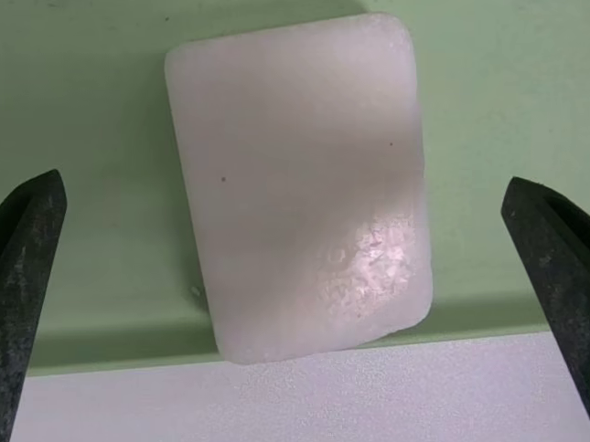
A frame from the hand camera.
### Quick one: how much further out is point [545, 344] than point [222, 11]? Roughly is fine.
approximately 0.05m

### How far into the scene is point [504, 276], counting from the camera? Roughly is fine.
approximately 0.19m

### Let me know the depth of point [560, 5]. Roughly is fine.
approximately 0.17m

### Depth reading at point [393, 390]? Roughly is fine.
approximately 0.20m

### What is the depth value of point [396, 99]? Roughly is fine.
approximately 0.14m

### If I drew a straight line from point [222, 11] to point [27, 57], how long would it be? Roughly is fine.
approximately 0.05m

